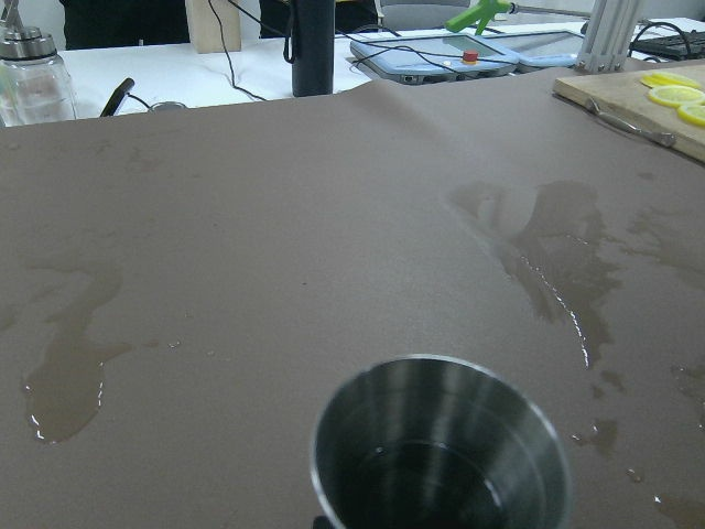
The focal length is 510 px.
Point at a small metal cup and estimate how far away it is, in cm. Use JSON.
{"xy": [426, 441], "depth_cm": 12.4}
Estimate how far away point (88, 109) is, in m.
0.796
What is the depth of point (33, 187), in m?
0.394
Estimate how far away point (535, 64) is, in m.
1.045
